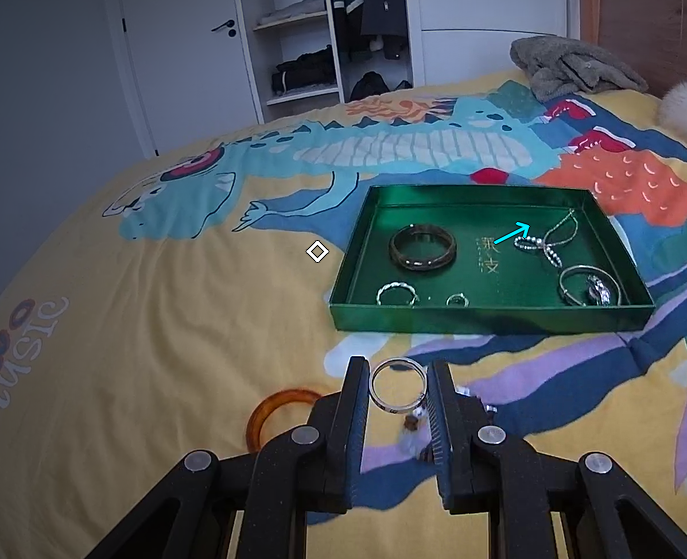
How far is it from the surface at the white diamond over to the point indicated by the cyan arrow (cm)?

~26.0 cm.

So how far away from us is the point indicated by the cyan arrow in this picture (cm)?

~38.8 cm.

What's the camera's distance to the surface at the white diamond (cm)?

~41.9 cm.

